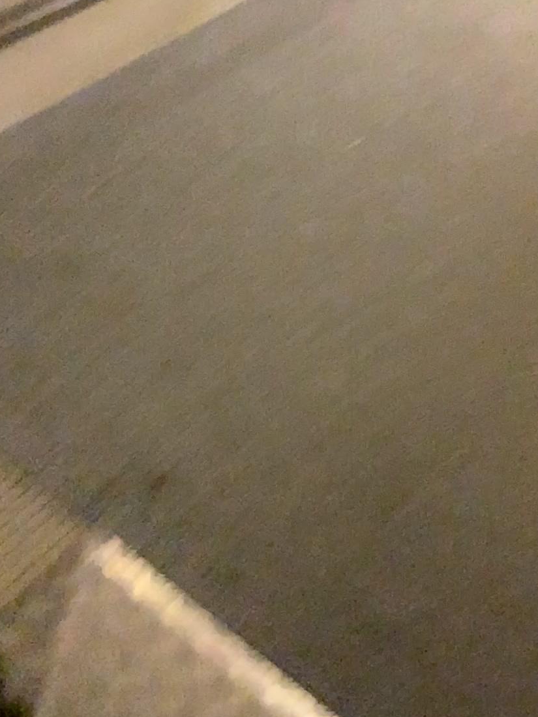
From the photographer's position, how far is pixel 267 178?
2.31 m

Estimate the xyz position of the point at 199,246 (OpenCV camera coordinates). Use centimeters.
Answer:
(-14, -23, 214)

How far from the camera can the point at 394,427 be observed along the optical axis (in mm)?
1843

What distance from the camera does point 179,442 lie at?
1794 millimetres

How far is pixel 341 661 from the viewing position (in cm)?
154

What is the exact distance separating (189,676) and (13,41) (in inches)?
69.4

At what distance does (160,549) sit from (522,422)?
68 centimetres

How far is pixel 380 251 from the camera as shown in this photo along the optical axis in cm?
216

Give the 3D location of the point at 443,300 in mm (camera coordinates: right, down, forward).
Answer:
(351, -117, 2072)

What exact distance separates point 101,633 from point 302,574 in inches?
12.4

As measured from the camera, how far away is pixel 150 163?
2315mm

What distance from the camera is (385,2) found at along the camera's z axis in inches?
114

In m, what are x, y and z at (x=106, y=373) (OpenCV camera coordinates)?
(-0.29, 0.03, 1.89)

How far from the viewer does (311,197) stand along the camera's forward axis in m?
2.27

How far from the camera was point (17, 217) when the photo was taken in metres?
2.16
